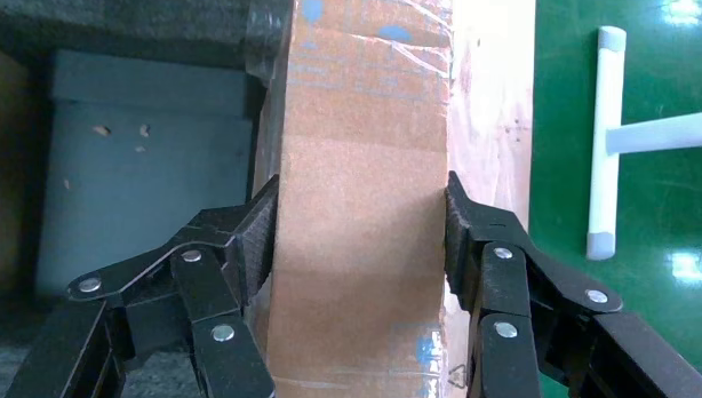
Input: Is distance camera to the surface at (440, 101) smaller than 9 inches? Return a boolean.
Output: True
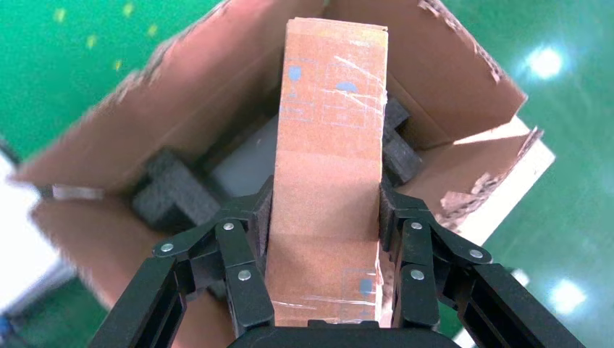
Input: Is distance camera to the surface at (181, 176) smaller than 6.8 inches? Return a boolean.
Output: False
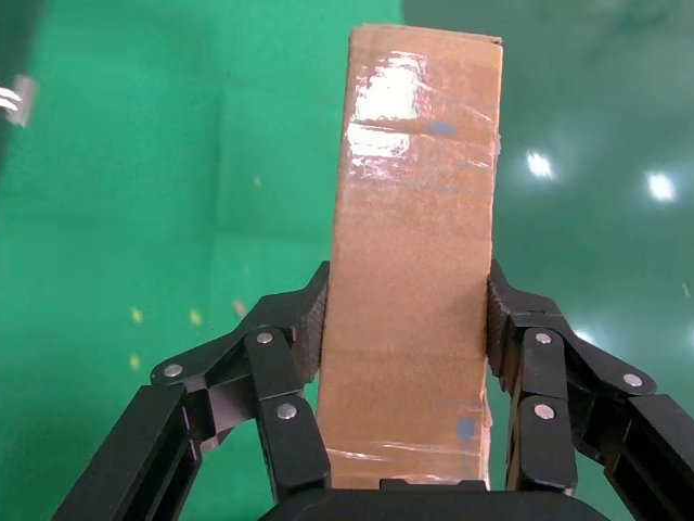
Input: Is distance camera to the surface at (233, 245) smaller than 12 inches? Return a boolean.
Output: False
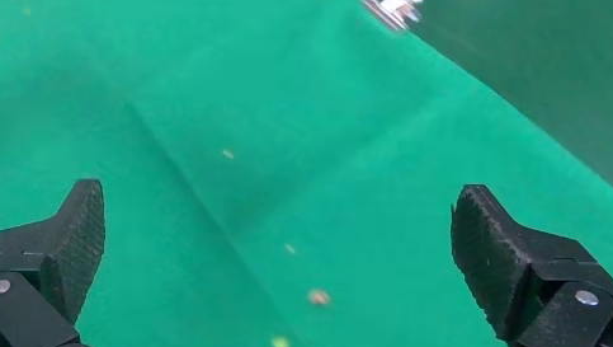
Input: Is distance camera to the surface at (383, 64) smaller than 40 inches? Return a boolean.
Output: True
